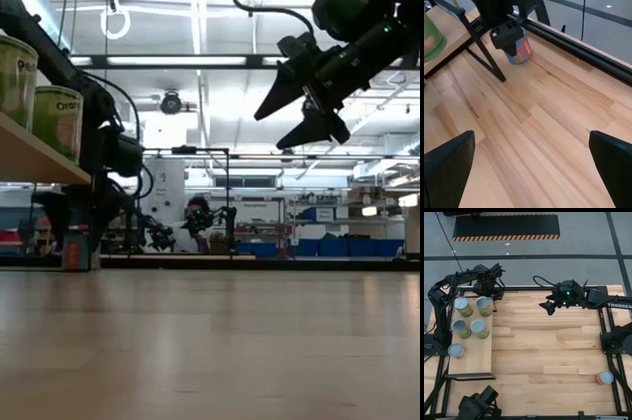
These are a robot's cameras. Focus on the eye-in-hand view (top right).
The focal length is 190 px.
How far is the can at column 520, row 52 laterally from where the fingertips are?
Looks like 0.5 centimetres left.
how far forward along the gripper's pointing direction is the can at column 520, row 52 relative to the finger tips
33.9 centimetres along the approach axis.
